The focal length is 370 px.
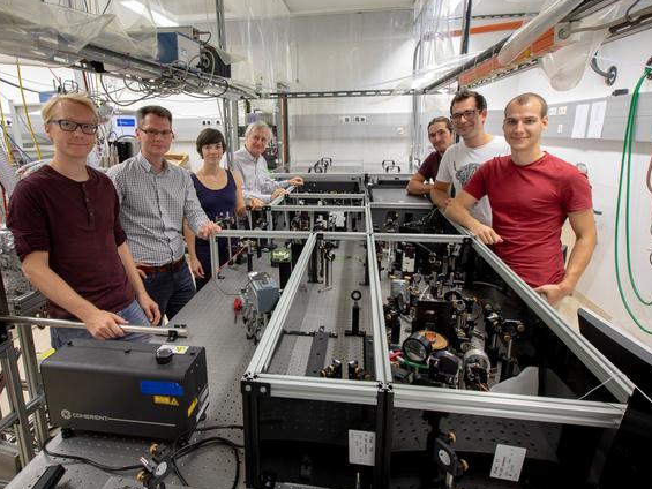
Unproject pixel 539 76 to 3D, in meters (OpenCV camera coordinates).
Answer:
(2.38, -1.91, 4.36)

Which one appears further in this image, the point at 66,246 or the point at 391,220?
the point at 391,220

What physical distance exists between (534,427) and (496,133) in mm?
5129

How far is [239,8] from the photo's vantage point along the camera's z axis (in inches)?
111

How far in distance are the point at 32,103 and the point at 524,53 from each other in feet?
20.5

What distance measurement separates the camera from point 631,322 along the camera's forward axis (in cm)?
325

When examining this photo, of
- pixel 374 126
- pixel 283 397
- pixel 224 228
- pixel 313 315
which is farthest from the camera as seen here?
pixel 374 126

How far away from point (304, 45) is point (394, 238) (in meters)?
4.20

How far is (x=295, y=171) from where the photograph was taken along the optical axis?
465 cm

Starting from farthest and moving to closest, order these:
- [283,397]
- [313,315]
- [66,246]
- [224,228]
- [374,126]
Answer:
1. [374,126]
2. [224,228]
3. [313,315]
4. [66,246]
5. [283,397]

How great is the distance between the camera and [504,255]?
177cm

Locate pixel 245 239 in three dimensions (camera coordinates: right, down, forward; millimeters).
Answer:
(-485, -33, 2126)

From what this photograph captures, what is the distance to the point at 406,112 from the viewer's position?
213 inches

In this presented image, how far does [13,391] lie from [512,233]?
87.1 inches

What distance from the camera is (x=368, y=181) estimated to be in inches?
139

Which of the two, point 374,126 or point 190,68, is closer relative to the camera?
point 190,68

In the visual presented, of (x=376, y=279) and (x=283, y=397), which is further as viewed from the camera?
(x=376, y=279)

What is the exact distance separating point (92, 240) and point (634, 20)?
1.85 m

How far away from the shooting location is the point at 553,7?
1081mm

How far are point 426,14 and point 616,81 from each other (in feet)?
5.52

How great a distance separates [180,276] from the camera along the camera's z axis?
75.0 inches

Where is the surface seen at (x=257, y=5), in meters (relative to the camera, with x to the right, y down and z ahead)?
(-0.56, -1.94, 2.86)

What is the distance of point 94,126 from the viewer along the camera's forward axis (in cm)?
121
